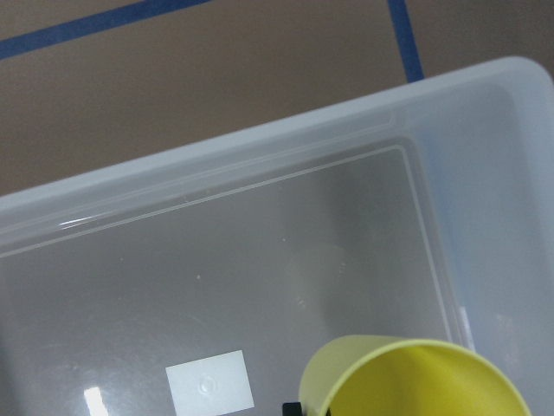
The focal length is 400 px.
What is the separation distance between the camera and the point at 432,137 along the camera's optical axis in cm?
21.7

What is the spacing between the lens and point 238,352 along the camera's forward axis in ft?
0.770

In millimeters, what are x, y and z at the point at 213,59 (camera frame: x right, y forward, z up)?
(-36, 228, 85)

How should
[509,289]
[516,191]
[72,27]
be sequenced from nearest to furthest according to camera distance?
[516,191], [509,289], [72,27]

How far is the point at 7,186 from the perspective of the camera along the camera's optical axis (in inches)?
8.95

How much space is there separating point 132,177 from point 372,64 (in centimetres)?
15.5

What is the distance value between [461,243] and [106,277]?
0.651 ft

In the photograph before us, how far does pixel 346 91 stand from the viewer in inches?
9.08

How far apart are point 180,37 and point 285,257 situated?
138 mm

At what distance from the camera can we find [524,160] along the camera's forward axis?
14.9 cm

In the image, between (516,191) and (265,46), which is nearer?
(516,191)

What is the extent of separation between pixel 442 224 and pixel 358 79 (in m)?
0.095

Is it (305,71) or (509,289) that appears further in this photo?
(305,71)

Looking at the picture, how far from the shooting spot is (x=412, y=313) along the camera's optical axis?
0.780 feet

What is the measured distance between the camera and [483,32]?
0.760 ft

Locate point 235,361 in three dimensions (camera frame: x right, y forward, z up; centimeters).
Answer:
(-2.5, 23.5, -8.8)

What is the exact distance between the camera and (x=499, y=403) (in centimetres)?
16.0

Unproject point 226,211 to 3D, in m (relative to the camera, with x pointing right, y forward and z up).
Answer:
(-0.029, 0.231, -0.001)

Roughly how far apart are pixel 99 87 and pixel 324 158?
133 mm

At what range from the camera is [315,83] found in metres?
0.230

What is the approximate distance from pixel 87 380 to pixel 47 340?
0.033 m

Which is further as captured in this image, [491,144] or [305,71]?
[305,71]

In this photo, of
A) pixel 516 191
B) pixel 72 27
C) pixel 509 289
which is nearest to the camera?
pixel 516 191
